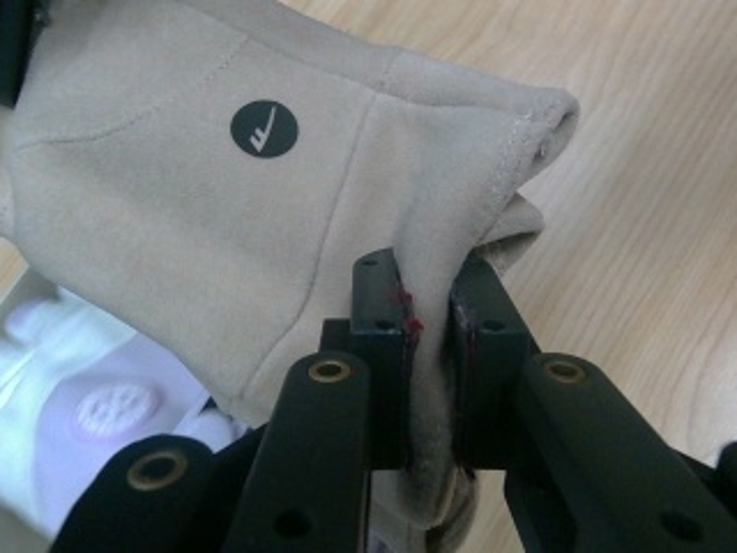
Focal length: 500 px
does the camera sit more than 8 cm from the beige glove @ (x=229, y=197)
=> yes
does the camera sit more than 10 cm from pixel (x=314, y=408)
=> no
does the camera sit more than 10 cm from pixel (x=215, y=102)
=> yes
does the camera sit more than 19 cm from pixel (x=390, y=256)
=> no
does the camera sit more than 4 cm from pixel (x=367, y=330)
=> yes
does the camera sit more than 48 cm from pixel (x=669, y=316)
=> no
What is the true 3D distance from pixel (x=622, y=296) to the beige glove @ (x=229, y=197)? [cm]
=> 16.9 cm
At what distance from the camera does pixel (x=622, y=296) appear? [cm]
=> 21.4 cm
